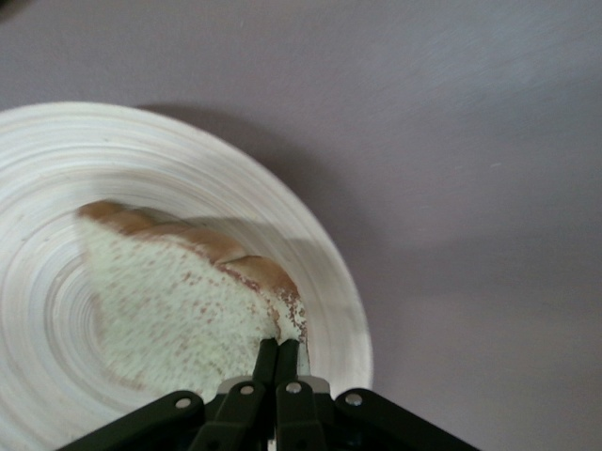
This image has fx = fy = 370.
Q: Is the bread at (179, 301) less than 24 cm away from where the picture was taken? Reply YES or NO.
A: YES
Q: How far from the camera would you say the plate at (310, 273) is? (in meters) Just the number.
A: 0.201
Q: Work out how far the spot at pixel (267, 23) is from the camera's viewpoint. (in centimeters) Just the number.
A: 20.0
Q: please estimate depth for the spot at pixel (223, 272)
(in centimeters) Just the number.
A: 16.0
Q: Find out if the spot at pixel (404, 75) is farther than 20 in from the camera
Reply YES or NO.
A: NO
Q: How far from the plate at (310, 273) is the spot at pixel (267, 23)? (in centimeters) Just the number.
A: 14.0
